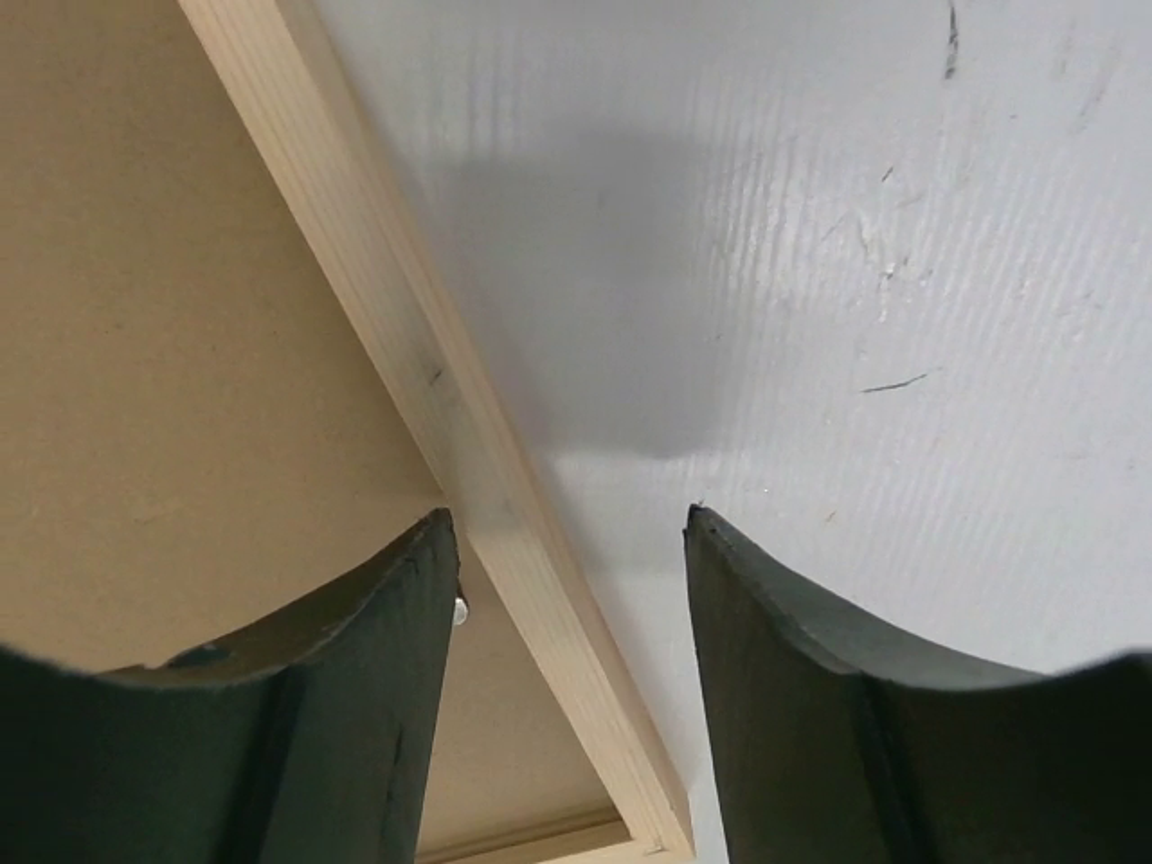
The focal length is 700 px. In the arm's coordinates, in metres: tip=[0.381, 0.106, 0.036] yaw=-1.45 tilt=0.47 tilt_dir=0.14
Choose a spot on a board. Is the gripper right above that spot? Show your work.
Board: pixel (162, 360)
Where the gripper would land: (579, 481)
Offset right in the image: about -0.091 m
Offset up in the image: about 0.035 m
Image right, in the arm's axes = (cos(yaw), sin(yaw)) = (cos(-1.45), sin(-1.45)) = (0.121, -0.993)
Image up, in the arm's axes = (-sin(yaw), cos(yaw)) = (0.993, 0.121)
Move = offset right * image right + offset up * image up = -0.091 * (0.121, -0.993) + 0.035 * (0.993, 0.121) = (0.024, 0.095) m
New position = tip + move = (0.381, 0.106) + (0.024, 0.095) = (0.405, 0.201) m
Length of the move = sqrt(0.024^2 + 0.095^2) = 0.098 m
Lined up (within 0.02 m)? 0.098 >= 0.02, so no
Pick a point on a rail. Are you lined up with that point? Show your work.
Rail: pixel (378, 306)
Where the gripper would land: (579, 481)
Offset right in the image: about -0.037 m
Offset up in the image: about 0.049 m
Image right, in the arm's axes = (cos(yaw), sin(yaw)) = (cos(-1.45), sin(-1.45)) = (0.121, -0.993)
Image up, in the arm's axes = (-sin(yaw), cos(yaw)) = (0.993, 0.121)
Move = offset right * image right + offset up * image up = -0.037 * (0.121, -0.993) + 0.049 * (0.993, 0.121) = (0.044, 0.043) m
New position = tip + move = (0.381, 0.106) + (0.044, 0.043) = (0.425, 0.149) m
Length of the move = sqrt(0.044^2 + 0.043^2) = 0.062 m
Lined up (within 0.02 m)? 0.062 >= 0.02, so no
